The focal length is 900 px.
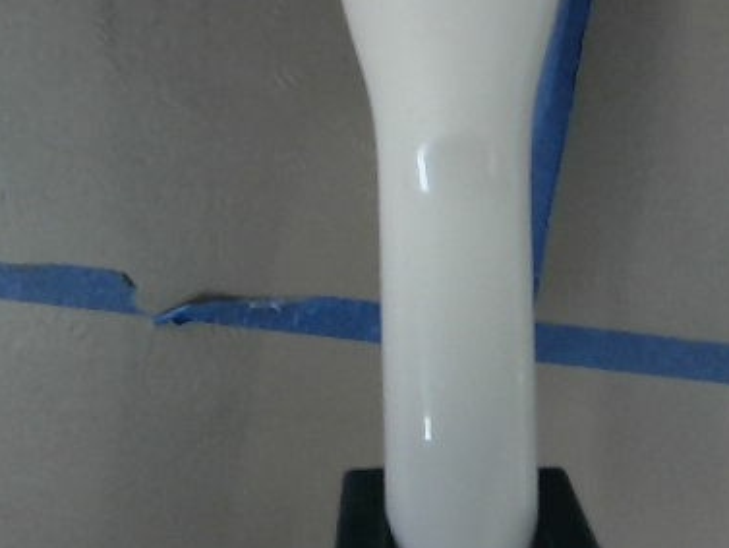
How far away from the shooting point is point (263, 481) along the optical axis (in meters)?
0.217

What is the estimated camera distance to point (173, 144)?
0.619 ft

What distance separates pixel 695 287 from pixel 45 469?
15.5 centimetres

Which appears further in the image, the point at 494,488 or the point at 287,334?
the point at 287,334

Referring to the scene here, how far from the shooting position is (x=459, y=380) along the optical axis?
0.418ft

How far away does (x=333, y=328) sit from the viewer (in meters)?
0.203

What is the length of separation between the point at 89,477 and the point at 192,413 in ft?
0.099

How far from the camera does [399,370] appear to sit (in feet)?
0.431

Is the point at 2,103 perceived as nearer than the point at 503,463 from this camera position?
No

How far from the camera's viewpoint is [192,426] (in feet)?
0.697

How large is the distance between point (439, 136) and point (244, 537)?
5.32 inches

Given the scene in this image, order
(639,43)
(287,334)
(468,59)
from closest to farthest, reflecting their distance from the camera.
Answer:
1. (468,59)
2. (639,43)
3. (287,334)

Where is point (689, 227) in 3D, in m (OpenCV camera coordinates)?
(0.071, -0.010, 0.194)

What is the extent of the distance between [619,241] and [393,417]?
0.086 meters

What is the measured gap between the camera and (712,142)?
0.615 feet

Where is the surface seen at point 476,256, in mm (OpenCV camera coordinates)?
(16, -2, 125)

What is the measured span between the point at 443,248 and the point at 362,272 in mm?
74

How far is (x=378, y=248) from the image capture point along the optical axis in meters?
0.196

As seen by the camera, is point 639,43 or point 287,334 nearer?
point 639,43

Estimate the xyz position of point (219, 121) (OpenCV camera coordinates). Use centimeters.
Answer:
(-3.0, -3.2, 18.7)

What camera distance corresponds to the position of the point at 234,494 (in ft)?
0.718

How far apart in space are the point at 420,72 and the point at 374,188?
0.232 feet

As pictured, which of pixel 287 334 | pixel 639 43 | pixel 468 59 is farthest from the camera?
pixel 287 334
